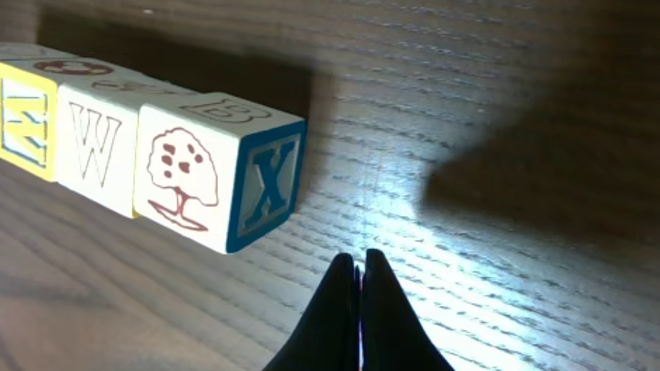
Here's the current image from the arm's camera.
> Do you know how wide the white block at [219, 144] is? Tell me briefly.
The white block at [219, 144]: about 40 millimeters.
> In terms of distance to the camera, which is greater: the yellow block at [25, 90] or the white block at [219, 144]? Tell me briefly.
the yellow block
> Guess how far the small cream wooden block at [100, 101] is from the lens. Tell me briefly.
Around 115 millimeters.
